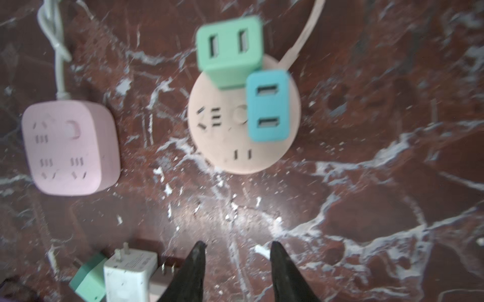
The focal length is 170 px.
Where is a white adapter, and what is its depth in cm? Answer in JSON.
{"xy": [130, 267], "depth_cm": 19.7}
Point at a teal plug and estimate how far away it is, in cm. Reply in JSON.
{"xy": [229, 41], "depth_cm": 10.1}
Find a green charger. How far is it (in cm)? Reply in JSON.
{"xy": [86, 283], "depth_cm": 21.2}
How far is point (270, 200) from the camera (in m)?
0.187
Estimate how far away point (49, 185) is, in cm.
19.8
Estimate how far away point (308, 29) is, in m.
0.152
